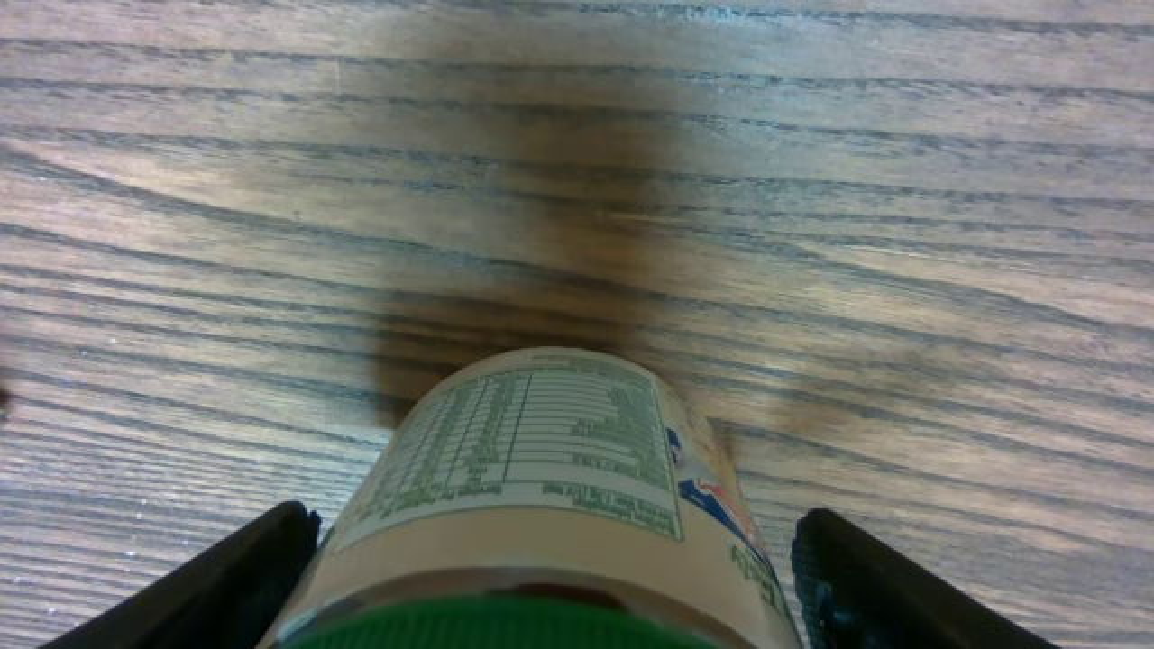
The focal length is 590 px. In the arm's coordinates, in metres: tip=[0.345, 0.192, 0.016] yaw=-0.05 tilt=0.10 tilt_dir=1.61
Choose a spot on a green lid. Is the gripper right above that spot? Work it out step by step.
Green lid: at (511, 622)
Where the gripper would land: (572, 462)
Offset right in the image: about -0.004 m
Offset up in the image: about 0.025 m, after correcting for the viewing angle (in raw pixels, the point is below the landing spot)
Image right, in the arm's axes = (cos(yaw), sin(yaw)) = (cos(-0.05), sin(-0.05)) = (0.999, -0.050)
Image up, in the arm's axes = (-sin(yaw), cos(yaw)) = (0.050, 0.999)
Move = offset right * image right + offset up * image up = -0.004 * (0.999, -0.050) + 0.025 * (0.050, 0.999) = (-0.003, 0.025) m
New position = tip + move = (0.345, 0.192) + (-0.003, 0.025) = (0.342, 0.217) m
Distance to move = sqrt((-0.003)^2 + 0.025^2) = 0.025 m
Lined up (within 0.02 m)? 0.025 >= 0.02, so no
